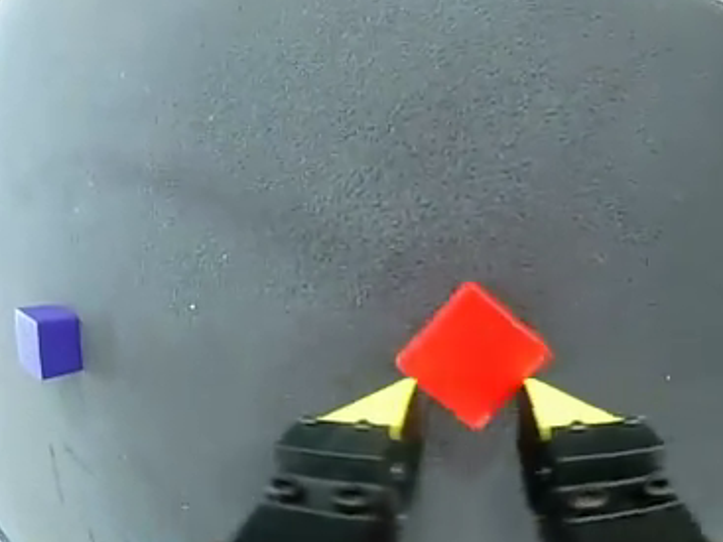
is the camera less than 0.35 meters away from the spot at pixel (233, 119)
yes
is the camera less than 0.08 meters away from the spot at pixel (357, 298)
no
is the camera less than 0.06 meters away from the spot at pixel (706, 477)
no
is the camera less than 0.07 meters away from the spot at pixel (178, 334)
no
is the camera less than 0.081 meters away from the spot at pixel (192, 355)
no
